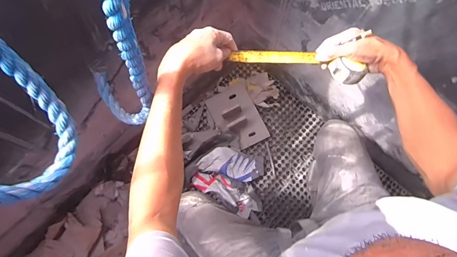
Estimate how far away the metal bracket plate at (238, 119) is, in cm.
119.4
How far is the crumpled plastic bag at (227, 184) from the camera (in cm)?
114.7
